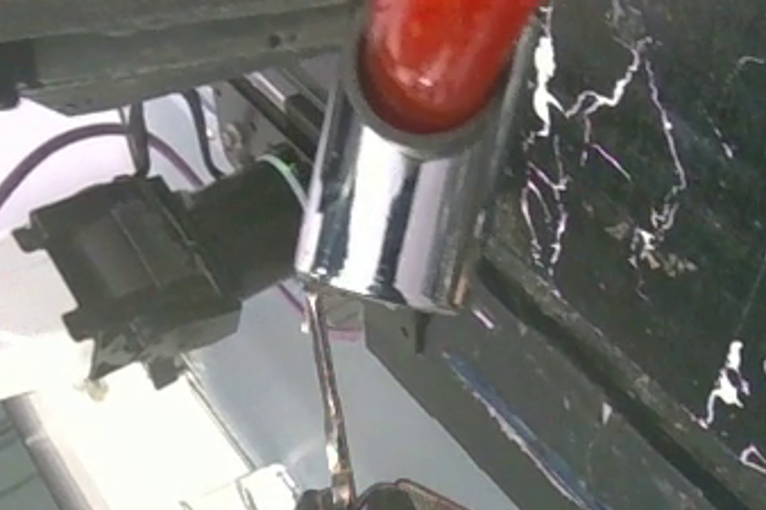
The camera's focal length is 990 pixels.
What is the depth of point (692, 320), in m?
0.306
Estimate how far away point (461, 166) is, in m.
0.117
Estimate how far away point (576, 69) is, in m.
0.295
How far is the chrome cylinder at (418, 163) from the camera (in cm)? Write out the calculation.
Physical size ≈ 2.3 cm
Edges: (322, 141), (494, 182)
Size in the image = √((494 - 322)² + (182 - 141)²) = 177 px
Depth = focal length × physical size / size in the image = 990 × 2.3 / 177 = 12.9 cm
